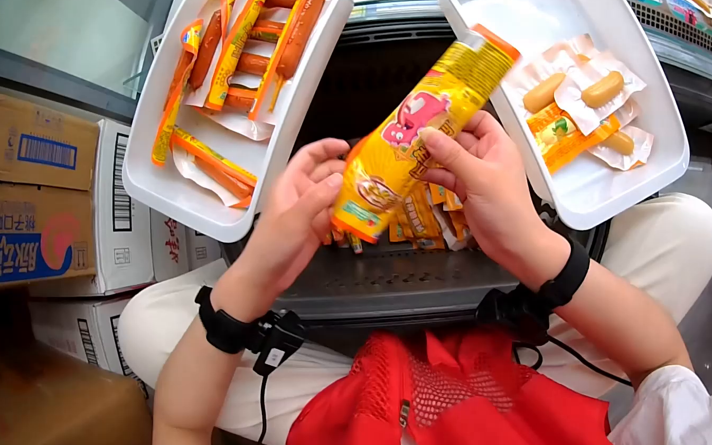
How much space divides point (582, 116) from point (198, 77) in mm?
454

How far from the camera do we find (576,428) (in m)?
0.169

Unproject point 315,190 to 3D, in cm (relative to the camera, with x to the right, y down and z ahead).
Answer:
(-2.9, -2.2, 22.8)

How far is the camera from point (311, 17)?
30.5 centimetres

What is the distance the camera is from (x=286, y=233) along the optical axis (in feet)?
0.761

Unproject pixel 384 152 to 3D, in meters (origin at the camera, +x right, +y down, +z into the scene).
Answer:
(0.020, -0.051, 0.236)

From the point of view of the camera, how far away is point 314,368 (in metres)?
0.392

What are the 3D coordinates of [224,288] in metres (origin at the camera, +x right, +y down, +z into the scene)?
(-0.111, 0.052, 0.252)

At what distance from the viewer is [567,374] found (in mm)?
284

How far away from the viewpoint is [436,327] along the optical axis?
0.404 m

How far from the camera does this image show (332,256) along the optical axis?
0.670 m

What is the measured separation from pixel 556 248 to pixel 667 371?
0.539 ft

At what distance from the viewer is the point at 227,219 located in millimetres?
358

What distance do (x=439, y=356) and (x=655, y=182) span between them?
0.317m

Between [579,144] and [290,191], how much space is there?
29.9 centimetres

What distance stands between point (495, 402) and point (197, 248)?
0.604m

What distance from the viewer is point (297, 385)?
367 mm
